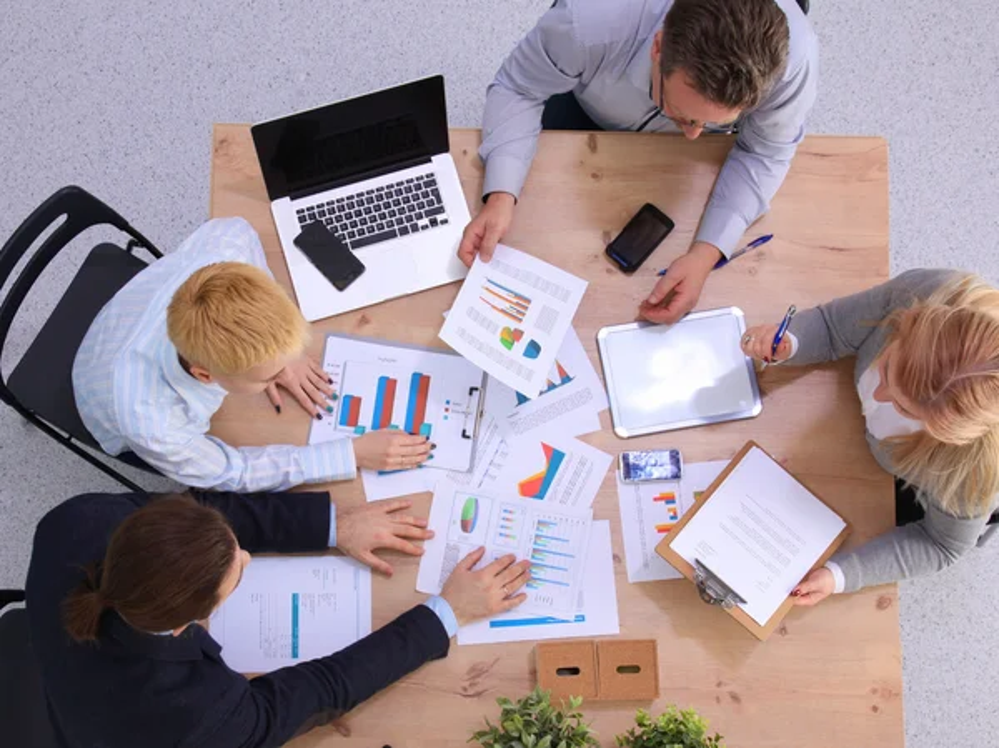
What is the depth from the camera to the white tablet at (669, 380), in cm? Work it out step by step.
Opposite edges: (605, 384), (751, 360)
Actual size parallel to the image plane ≈ 25.8 cm
Size in the image = √((751 − 605)² + (384 − 360)²) = 148 px
Focal length ≈ 790 px
Depth = focal length × actual size / size in the image = 790 × 25.8 / 148 = 137.7 cm
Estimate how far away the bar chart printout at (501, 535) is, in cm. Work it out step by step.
Opposite edges: (427, 543), (582, 580)
Actual size parallel to the image plane ≈ 26.7 cm
Size in the image = √((582 − 427)² + (580 − 543)²) = 159 px
Depth = focal length × actual size / size in the image = 790 × 26.7 / 159 = 132.7 cm
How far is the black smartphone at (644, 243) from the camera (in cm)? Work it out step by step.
Opposite edges: (663, 211), (615, 265)
Actual size parallel to the image plane ≈ 12.7 cm
Size in the image = √((663 − 615)² + (265 − 211)²) = 72 px
Depth = focal length × actual size / size in the image = 790 × 12.7 / 72 = 139.3 cm
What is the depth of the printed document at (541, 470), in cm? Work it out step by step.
Opposite edges: (451, 480), (592, 505)
Actual size parallel to the image plane ≈ 24.2 cm
Size in the image = √((592 − 451)² + (505 − 480)²) = 143 px
Depth = focal length × actual size / size in the image = 790 × 24.2 / 143 = 133.7 cm
